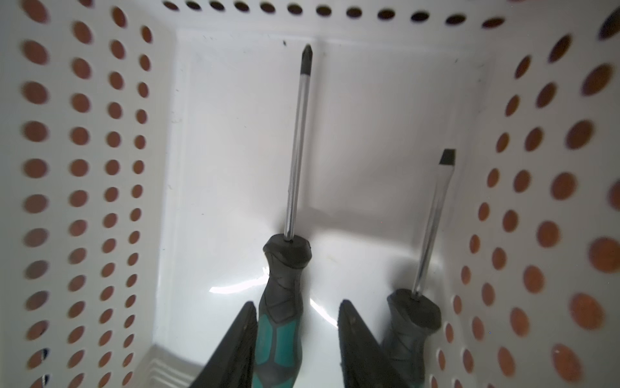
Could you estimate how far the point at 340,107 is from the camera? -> 5.0 in
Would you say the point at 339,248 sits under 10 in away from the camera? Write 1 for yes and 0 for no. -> 1
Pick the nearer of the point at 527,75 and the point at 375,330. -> The point at 527,75
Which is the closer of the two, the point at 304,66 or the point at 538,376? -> The point at 538,376
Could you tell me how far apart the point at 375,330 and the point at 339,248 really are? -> 2.1 in
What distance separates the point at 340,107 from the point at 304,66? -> 1.2 in
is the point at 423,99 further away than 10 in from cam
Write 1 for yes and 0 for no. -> 0
